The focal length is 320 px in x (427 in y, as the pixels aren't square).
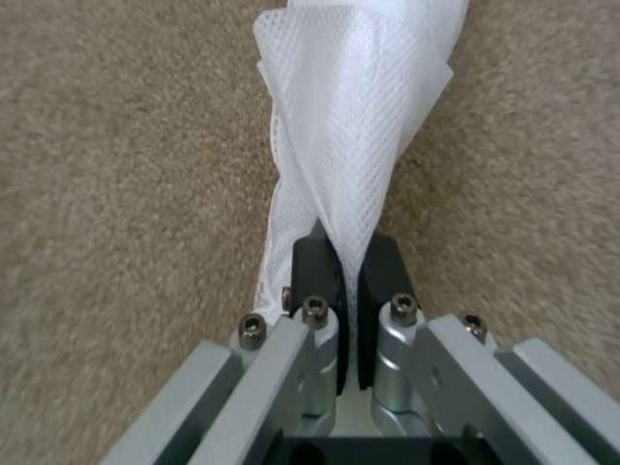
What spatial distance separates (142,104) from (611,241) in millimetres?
233

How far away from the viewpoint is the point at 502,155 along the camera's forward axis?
0.15 m

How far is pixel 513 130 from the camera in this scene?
0.16 meters

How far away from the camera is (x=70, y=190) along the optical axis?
0.485ft

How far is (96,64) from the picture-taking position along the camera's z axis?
0.16 meters

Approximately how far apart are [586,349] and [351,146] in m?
0.13

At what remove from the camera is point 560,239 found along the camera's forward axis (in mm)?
150

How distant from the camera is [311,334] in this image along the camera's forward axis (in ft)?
0.27

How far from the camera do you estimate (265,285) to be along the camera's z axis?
0.14m

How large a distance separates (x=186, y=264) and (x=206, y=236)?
0.53 inches

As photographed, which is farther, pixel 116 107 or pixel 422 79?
pixel 116 107

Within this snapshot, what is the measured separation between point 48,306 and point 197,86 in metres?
0.10

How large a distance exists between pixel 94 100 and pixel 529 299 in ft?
0.72

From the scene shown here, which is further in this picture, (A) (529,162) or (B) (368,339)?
(A) (529,162)

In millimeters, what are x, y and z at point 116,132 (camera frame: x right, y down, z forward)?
(-94, -37, 152)

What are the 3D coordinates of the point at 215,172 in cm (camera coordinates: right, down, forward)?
(-4.5, -2.2, 15.1)

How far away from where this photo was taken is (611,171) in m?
0.15

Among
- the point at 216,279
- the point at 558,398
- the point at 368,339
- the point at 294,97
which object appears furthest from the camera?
the point at 216,279

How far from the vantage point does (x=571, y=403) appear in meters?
0.06

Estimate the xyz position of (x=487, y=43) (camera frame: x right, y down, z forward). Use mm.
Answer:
(92, -74, 162)

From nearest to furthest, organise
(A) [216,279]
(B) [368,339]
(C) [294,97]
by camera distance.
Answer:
(B) [368,339], (C) [294,97], (A) [216,279]

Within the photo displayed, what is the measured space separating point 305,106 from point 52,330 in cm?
13.4

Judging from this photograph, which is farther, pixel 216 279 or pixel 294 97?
pixel 216 279
